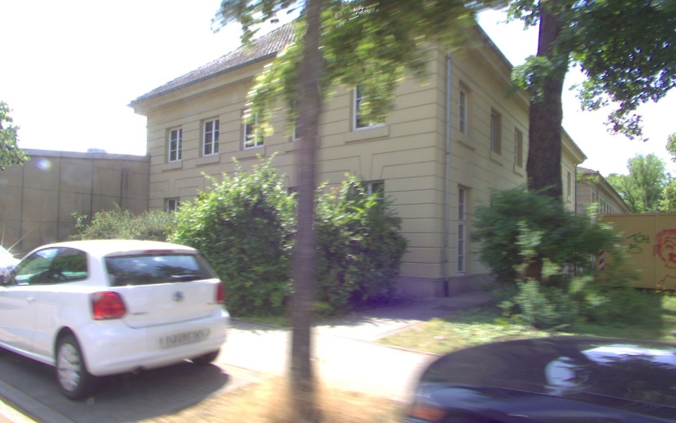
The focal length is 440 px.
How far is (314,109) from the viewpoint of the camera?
3.55 m

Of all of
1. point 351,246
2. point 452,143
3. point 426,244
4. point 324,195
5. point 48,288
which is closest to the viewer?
point 324,195

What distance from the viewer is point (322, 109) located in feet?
11.8

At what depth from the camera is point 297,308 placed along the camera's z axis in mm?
8511

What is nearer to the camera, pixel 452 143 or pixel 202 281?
pixel 202 281

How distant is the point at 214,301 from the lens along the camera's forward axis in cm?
475

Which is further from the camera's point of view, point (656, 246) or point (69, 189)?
point (69, 189)

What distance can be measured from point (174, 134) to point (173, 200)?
3.75m

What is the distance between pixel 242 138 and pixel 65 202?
7.89 metres

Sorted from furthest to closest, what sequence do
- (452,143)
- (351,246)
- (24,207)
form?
1. (24,207)
2. (452,143)
3. (351,246)

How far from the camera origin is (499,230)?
8945 mm

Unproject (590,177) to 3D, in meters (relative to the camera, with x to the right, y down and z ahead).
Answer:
(21.55, -2.72, 38.98)

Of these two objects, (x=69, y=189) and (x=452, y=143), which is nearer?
(x=452, y=143)

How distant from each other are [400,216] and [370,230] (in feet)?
10.7

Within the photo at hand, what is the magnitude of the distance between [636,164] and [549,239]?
8378cm

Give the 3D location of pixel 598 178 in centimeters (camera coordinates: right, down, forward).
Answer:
(2009, -240, 3530)

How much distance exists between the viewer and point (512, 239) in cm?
947

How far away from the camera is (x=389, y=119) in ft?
17.7

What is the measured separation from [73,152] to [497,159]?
674 inches

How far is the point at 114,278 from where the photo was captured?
399 centimetres

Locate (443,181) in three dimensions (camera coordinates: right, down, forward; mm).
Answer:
(3021, -808, 12868)

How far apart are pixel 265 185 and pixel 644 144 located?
15.0 metres

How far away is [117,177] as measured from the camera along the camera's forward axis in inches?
775
